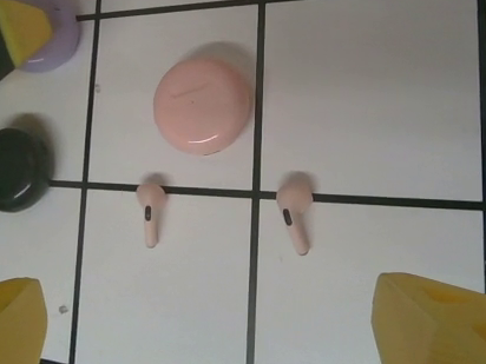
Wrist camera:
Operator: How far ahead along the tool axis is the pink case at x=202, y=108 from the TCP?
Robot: 0.138 meters ahead.
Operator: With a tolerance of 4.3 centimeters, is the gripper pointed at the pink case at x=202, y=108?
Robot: yes
